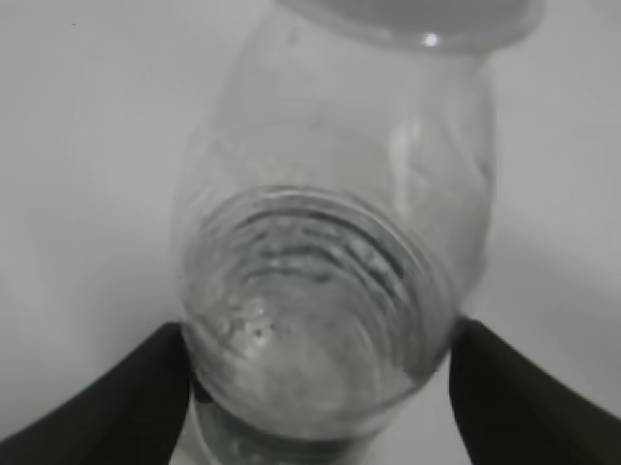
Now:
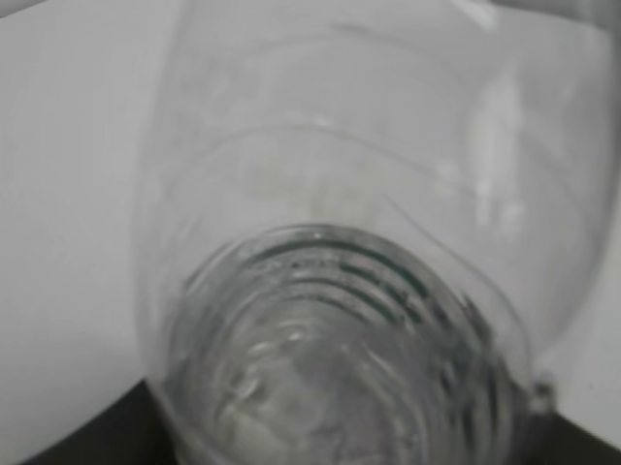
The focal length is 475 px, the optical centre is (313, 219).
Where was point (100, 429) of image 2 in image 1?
on the gripper
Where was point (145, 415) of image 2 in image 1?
on the gripper
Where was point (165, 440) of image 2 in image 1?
on the gripper
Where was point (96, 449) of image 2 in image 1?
on the gripper
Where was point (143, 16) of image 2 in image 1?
out of view
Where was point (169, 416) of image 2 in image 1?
on the gripper
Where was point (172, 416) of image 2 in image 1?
on the gripper
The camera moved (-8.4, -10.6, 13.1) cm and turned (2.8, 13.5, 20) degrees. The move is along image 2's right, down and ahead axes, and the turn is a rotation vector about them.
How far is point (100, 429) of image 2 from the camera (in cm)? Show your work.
In image 1: it moves with the camera, so can't triangulate
Estimated depth ≈ 7.3 cm
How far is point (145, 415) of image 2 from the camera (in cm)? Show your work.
In image 1: it moves with the camera, so can't triangulate
Estimated depth ≈ 7.8 cm
